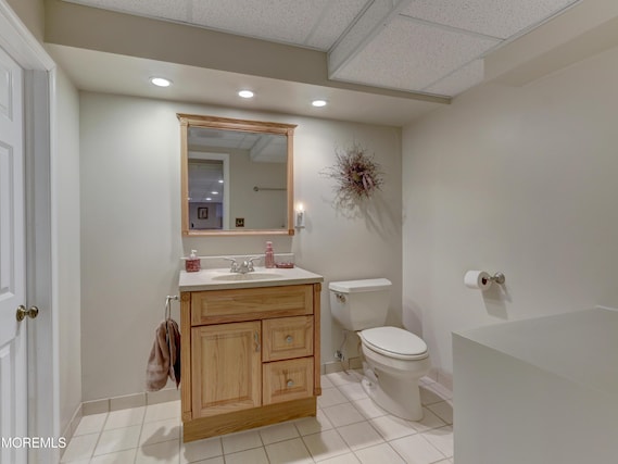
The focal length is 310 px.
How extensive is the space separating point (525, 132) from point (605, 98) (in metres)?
0.36

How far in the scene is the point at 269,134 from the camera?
2.33 meters

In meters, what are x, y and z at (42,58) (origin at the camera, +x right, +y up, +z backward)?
(-1.19, 0.78, -1.39)

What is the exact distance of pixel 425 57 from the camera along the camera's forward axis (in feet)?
5.51

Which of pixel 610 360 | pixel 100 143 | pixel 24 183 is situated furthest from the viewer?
pixel 100 143

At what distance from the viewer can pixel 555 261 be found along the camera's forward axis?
5.35ft

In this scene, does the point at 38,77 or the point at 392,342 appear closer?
the point at 38,77

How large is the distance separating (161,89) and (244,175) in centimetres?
74

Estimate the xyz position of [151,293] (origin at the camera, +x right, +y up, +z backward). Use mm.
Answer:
(-1048, -411, -2073)

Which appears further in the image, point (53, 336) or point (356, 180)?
point (356, 180)

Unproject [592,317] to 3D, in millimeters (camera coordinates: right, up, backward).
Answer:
(1158, -351, -1298)

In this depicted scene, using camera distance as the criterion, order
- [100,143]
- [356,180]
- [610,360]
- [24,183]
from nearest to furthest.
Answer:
[610,360] < [24,183] < [100,143] < [356,180]

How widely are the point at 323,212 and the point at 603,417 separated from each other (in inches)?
77.8

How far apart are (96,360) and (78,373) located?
105mm

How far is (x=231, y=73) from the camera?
1.72 m

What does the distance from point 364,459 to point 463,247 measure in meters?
1.44

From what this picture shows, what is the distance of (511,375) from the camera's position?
0.84 metres

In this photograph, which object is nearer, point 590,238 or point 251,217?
point 590,238

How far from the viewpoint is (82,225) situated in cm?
191

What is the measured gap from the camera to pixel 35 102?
1427mm

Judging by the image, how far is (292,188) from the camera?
2.38 meters

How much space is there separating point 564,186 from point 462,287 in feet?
2.91

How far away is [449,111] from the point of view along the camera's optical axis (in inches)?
89.6
